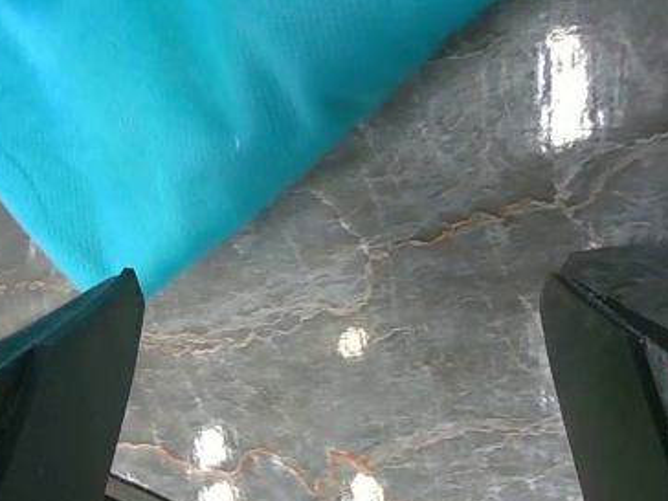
* **range the surface at (279,123) to the surface at (327,417):** 9.2 cm
* **front-most of the surface at (279,123), the surface at (289,373):** The surface at (279,123)
* **camera range to the surface at (327,417):** 20.3 cm
* **spatial distance the surface at (26,33) to the surface at (289,373):** 11.4 cm
